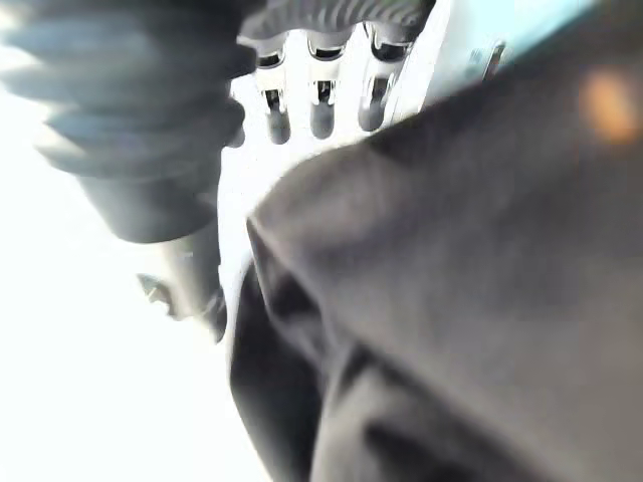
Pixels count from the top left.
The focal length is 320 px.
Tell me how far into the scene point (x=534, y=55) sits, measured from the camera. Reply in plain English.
Depth: 115 mm.
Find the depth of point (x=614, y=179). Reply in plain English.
I'd estimate 94 mm.
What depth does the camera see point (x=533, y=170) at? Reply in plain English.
I'd say 103 mm.
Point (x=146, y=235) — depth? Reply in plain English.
About 83 mm.
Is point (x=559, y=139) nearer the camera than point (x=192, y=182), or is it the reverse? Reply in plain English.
Should be point (x=192, y=182).
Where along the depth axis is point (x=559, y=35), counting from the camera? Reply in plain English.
Roughly 113 mm.
